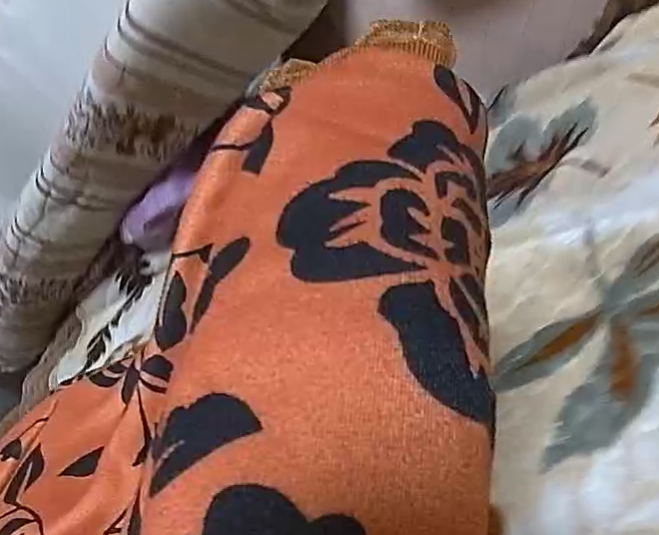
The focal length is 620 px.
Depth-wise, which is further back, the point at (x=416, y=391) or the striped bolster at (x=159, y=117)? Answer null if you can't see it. the striped bolster at (x=159, y=117)
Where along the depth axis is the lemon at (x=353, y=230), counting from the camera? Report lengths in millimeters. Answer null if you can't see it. null
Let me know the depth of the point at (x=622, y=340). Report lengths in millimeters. 271 millimetres
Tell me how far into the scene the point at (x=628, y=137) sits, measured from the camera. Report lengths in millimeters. 377 millimetres
